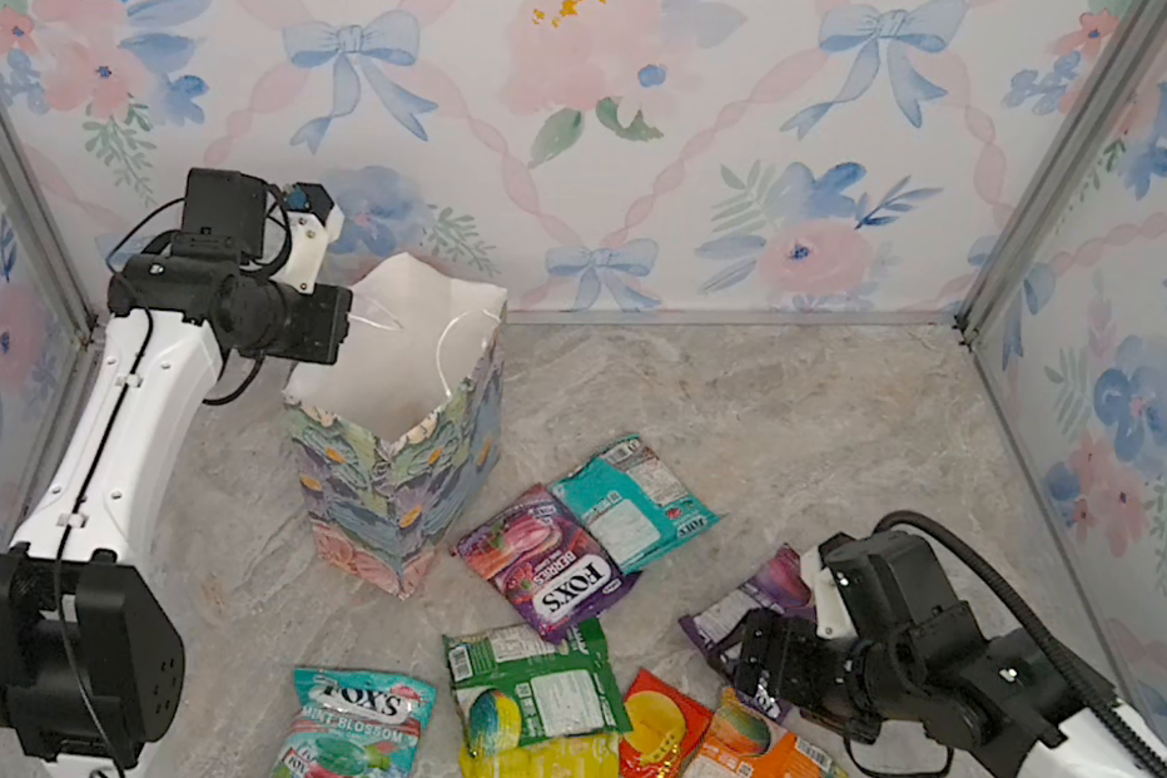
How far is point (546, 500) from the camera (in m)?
1.034
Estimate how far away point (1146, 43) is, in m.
0.935
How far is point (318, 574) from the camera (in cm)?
99.2
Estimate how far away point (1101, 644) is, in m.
0.992
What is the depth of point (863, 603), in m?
0.626
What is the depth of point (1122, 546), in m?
0.994
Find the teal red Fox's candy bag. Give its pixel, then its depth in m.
(352, 749), 0.845 m
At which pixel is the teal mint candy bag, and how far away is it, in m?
(632, 500), 1.025 m
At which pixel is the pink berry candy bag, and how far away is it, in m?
(535, 555), 0.976 m
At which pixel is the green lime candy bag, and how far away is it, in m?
(515, 687), 0.878 m
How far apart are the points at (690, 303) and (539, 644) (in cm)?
56.0
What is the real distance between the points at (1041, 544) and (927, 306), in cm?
37.2
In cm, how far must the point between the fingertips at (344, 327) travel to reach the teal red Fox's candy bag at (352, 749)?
38.6
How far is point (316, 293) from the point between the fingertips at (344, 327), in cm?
10.5
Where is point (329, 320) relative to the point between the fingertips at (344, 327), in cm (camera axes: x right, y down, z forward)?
0.3, 0.4, -10.9
